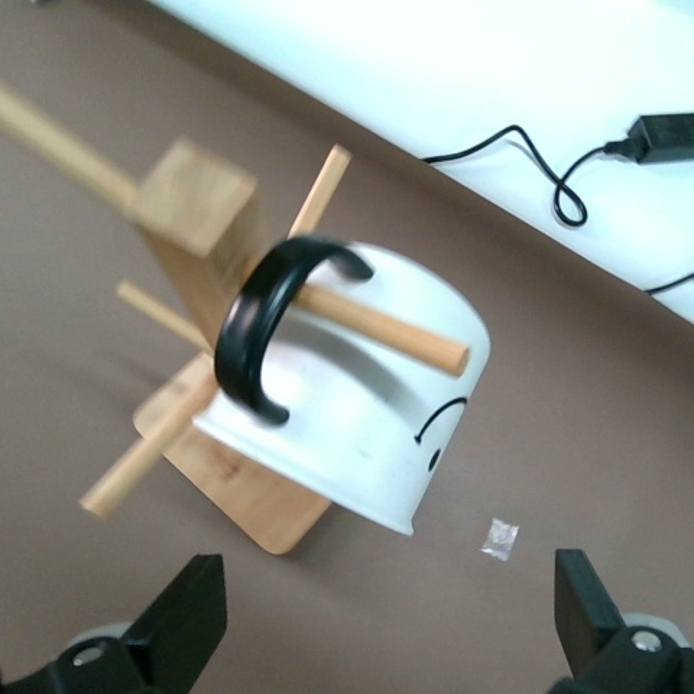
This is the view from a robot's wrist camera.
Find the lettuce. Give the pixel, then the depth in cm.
No lettuce in this image
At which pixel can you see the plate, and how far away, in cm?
Plate not found
